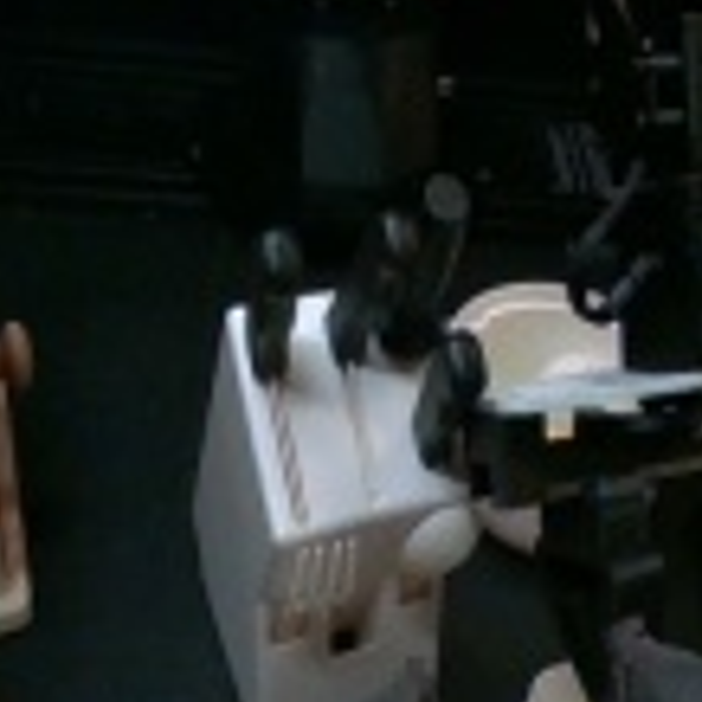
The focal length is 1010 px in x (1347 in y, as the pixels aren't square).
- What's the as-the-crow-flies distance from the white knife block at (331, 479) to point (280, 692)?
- About 2.7 inches
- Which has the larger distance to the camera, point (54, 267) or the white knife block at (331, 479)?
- Point (54, 267)
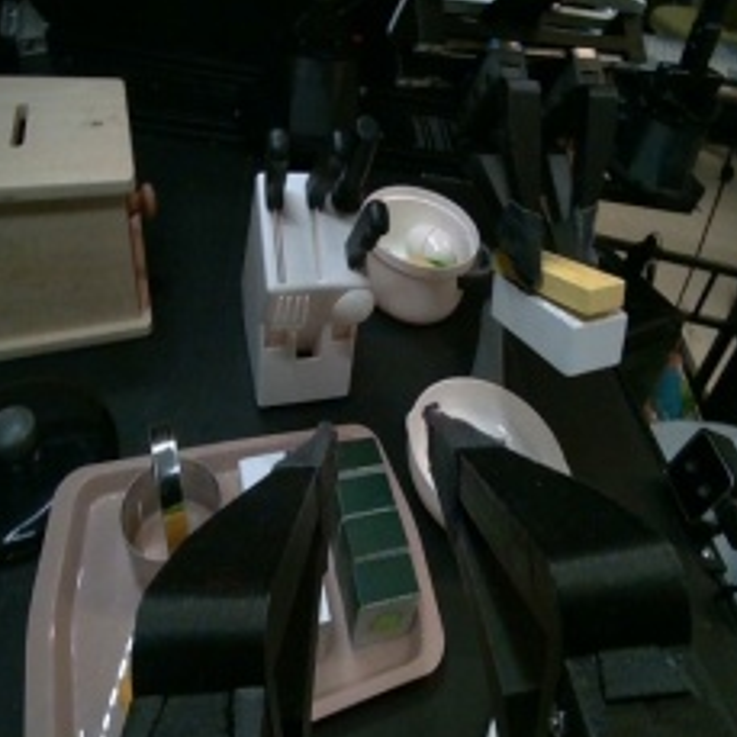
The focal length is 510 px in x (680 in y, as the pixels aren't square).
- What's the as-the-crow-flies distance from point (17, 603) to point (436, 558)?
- About 9.7 inches
